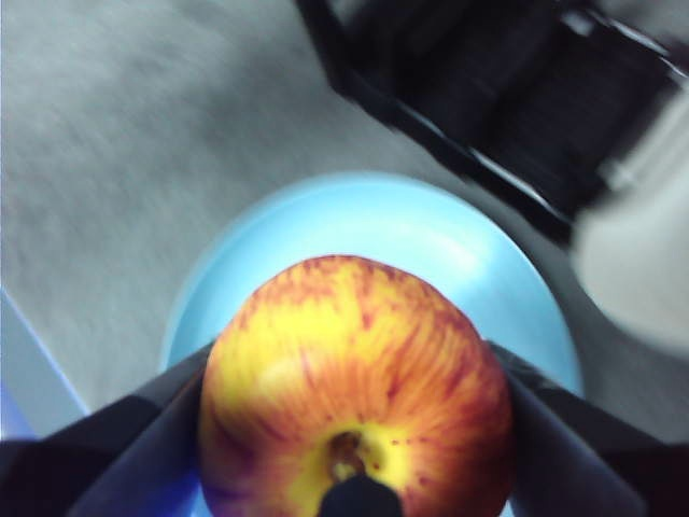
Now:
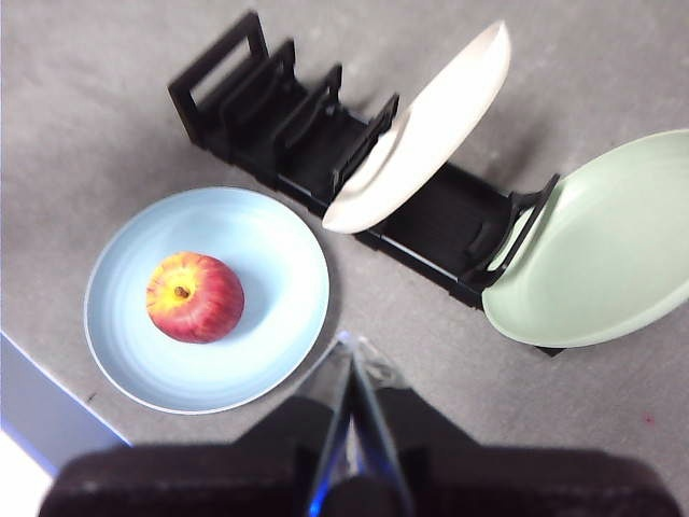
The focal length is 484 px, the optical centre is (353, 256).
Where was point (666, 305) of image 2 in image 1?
out of view
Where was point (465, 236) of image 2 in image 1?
out of view
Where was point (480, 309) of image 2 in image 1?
out of view
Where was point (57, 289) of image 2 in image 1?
[136, 320]
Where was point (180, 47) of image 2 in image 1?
out of view
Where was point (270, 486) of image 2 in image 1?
on the gripper
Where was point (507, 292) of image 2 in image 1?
out of view
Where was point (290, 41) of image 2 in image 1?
out of view
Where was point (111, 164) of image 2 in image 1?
[213, 122]
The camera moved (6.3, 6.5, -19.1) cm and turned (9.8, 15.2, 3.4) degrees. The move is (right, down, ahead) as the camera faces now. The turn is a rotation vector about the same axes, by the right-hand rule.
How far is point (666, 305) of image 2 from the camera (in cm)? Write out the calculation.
Same point in image 1: out of view, so can't triangulate
Estimated depth ≈ 27.0 cm
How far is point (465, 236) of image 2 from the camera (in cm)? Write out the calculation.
Same point in image 1: out of view, so can't triangulate
Estimated depth ≈ 45.5 cm
